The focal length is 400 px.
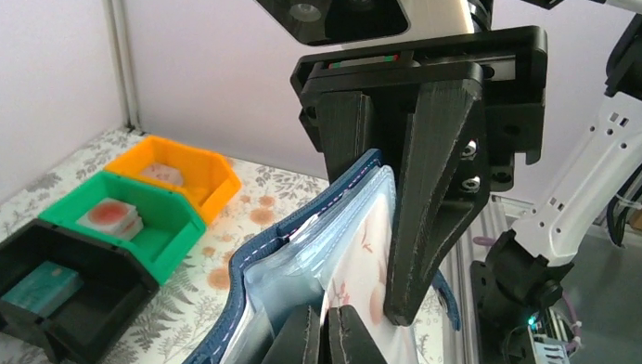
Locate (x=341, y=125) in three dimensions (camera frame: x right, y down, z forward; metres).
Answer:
(0.008, -0.021, 0.151)

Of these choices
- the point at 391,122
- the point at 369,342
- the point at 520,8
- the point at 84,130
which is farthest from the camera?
the point at 84,130

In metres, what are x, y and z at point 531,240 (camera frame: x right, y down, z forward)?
(0.245, 0.069, 0.468)

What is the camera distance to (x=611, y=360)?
54.0 cm

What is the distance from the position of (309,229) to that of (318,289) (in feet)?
0.053

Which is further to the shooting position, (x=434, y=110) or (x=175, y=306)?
(x=175, y=306)

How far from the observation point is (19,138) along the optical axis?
636 mm

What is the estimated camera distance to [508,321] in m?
0.533

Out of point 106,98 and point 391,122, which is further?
point 106,98

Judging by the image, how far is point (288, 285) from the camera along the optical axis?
0.091 m

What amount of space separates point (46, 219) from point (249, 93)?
0.427m

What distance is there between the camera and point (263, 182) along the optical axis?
76.5 centimetres

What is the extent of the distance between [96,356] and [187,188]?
344 millimetres

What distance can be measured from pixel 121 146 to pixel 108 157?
44 mm

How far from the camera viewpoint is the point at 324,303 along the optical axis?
0.092m

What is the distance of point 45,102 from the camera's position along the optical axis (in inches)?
26.36

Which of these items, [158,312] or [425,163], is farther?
[158,312]

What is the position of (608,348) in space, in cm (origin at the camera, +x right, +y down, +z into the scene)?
(40.0, 23.2, 55.6)

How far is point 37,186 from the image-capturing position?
672mm

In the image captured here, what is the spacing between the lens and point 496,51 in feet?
0.476

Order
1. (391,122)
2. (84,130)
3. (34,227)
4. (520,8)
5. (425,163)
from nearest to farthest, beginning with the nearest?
(425,163) < (391,122) < (34,227) < (520,8) < (84,130)

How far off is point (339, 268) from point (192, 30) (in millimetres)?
774

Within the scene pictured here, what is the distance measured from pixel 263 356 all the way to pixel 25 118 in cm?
73.8
